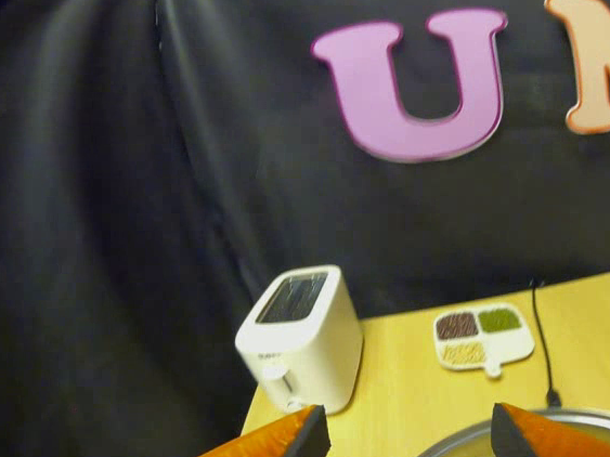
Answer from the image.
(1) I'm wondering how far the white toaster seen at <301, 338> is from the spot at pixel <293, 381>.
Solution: About 7.4 cm, straight-line.
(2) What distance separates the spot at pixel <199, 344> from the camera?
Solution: The spot at pixel <199, 344> sits about 51.2 cm away.
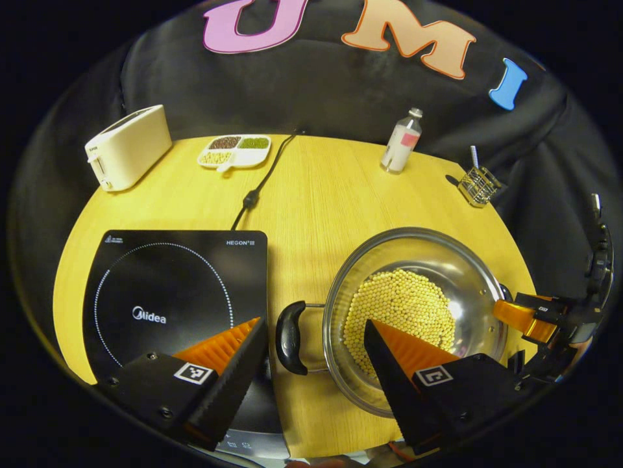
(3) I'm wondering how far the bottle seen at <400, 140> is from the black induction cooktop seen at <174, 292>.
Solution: About 49.0 cm, straight-line.
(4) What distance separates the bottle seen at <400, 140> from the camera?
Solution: The bottle seen at <400, 140> sits about 37.5 cm away.
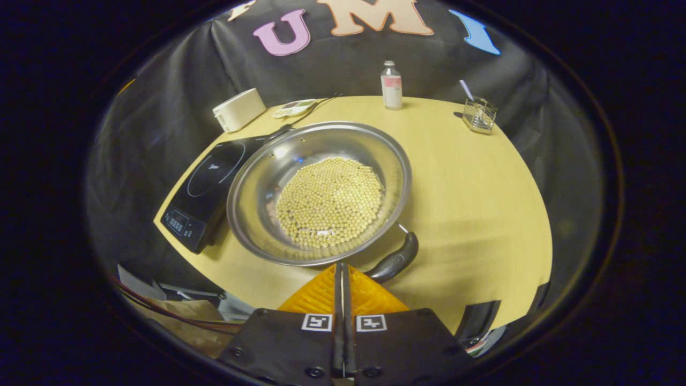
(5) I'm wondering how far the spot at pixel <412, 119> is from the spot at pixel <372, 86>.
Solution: About 28.9 cm, straight-line.
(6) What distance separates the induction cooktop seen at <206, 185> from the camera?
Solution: The induction cooktop seen at <206, 185> sits about 28.0 cm away.
